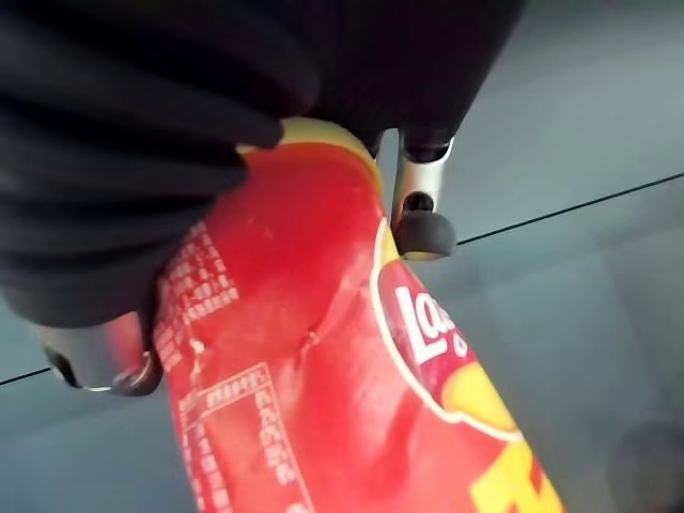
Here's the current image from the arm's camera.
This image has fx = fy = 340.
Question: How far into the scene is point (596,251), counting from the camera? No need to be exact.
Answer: Point (596,251) sits about 0.25 m away.

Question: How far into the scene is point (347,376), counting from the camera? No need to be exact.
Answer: Point (347,376) sits about 0.06 m away.

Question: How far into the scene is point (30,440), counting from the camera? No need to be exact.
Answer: Point (30,440) sits about 0.23 m away.

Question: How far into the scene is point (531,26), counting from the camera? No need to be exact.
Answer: Point (531,26) sits about 0.28 m away.

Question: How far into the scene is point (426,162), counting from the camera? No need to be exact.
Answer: Point (426,162) sits about 0.11 m away.

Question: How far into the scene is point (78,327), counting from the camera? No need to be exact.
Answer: Point (78,327) sits about 0.07 m away.

